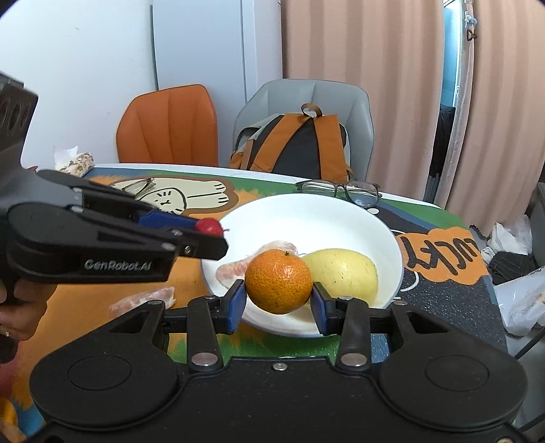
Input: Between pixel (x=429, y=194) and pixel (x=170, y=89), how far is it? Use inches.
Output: 64.2 inches.
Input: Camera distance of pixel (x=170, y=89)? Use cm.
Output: 97.2 centimetres.
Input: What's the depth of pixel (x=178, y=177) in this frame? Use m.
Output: 0.492 metres.
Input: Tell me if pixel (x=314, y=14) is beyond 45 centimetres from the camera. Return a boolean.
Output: True
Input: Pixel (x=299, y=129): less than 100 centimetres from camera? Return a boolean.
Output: True
